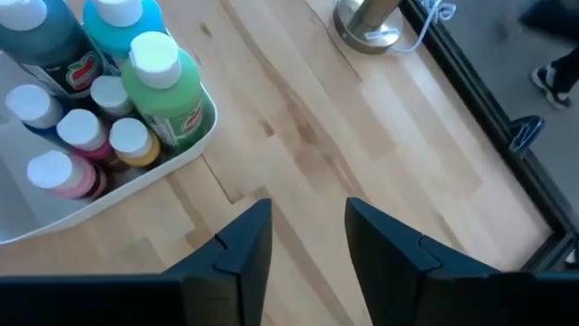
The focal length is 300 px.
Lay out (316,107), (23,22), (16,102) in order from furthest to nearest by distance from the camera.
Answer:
(316,107), (16,102), (23,22)

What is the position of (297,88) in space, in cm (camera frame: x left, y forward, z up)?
(-1.0, 37.9, 9.4)

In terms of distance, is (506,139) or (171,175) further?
(506,139)

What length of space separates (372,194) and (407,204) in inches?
1.95

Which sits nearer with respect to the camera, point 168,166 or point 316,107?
point 168,166

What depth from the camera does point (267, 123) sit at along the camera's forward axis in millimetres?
359

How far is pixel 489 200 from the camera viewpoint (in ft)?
1.35

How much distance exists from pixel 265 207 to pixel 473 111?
1.460 feet

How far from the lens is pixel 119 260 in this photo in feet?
0.95

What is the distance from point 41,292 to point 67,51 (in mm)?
221

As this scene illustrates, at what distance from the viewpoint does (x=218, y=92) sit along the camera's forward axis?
352 millimetres

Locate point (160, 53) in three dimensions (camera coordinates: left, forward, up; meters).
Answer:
(0.075, 0.173, 0.064)

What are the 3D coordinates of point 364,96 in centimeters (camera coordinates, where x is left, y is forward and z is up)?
(-10.0, 40.0, 8.8)

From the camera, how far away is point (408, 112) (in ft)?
1.35

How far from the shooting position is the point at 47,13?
7.16 inches

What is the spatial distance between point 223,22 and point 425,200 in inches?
13.47

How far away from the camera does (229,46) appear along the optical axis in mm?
368

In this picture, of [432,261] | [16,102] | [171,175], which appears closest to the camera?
[432,261]

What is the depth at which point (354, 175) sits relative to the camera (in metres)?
0.37

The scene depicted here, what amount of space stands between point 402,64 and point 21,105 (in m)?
0.42

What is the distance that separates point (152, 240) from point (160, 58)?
20.0cm

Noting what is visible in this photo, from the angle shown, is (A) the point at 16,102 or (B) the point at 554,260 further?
(B) the point at 554,260

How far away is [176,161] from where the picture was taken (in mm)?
280
